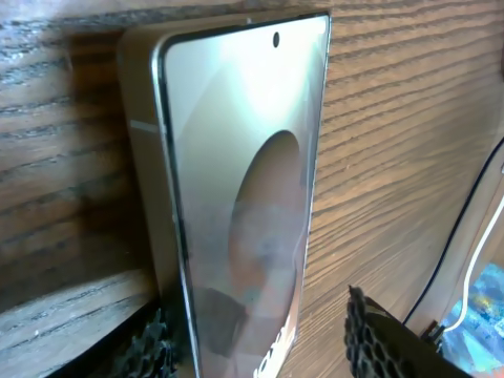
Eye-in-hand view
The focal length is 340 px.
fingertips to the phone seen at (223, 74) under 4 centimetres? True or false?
false

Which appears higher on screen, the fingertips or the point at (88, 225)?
the point at (88, 225)

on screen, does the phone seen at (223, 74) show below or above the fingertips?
above

